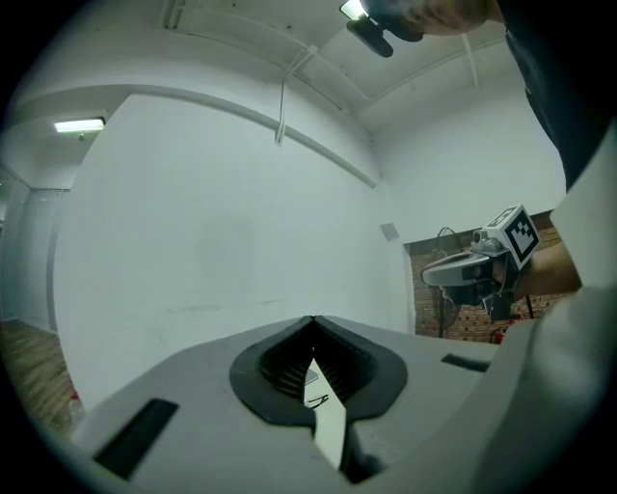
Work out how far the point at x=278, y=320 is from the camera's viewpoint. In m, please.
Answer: The camera is 0.652 metres from the point at x=278, y=320.
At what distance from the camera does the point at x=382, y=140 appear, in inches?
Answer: Close to 67.7 inches.
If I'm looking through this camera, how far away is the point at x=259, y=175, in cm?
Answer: About 72.0 centimetres.
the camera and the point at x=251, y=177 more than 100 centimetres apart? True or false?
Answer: false
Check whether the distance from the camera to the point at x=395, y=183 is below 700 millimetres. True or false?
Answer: false
